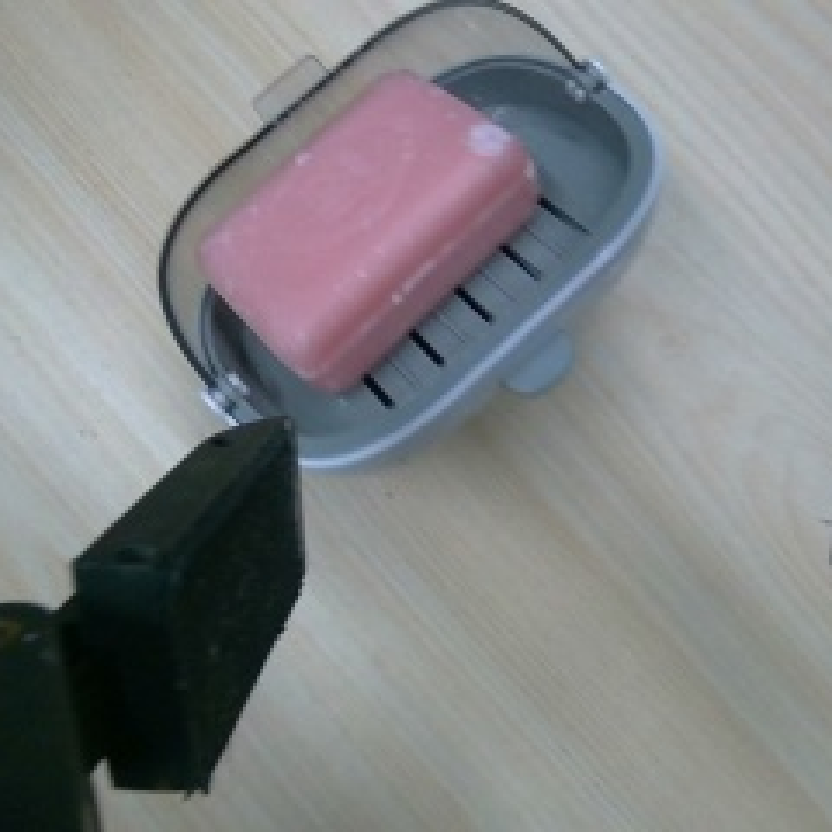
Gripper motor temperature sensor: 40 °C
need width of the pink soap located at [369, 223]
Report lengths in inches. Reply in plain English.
Measured across, the pink soap located at [369, 223] comes to 2.0 inches.
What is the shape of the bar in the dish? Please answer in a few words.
Rectangular with rounded edges
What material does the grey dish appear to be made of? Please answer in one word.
Plastic
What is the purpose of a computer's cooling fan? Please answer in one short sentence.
A cooling fan moves air to carry heat away from the computer's components.
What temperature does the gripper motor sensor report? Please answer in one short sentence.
The gripper motor sensor reports a temperature of 40 °C.
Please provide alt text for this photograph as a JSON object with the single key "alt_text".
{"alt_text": "A pink bar of soap rests in an open grey dish on a pale wood-grain surface, with a dark gripper finger at the lower left."}
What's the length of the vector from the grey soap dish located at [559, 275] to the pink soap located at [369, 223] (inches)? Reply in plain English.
The distance separating the grey soap dish located at [559, 275] and the pink soap located at [369, 223] is roughly 1.8 inches.
